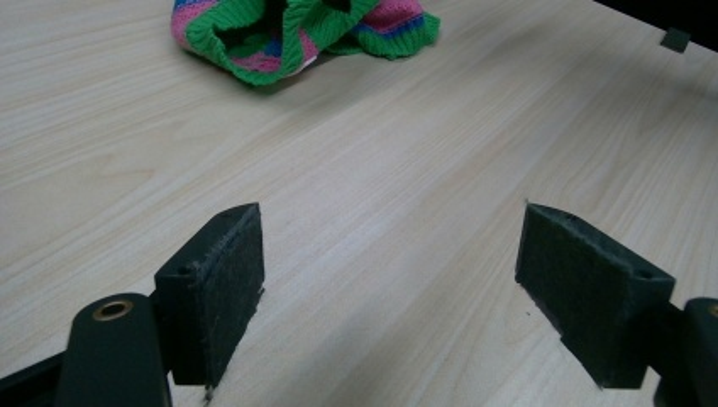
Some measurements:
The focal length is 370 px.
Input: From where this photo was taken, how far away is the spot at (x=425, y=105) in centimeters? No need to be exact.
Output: 24 cm
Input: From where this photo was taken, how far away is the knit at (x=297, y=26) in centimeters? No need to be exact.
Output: 20 cm
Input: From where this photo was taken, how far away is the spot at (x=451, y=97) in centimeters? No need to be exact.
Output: 25 cm
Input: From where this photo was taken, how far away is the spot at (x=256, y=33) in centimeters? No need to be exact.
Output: 25 cm
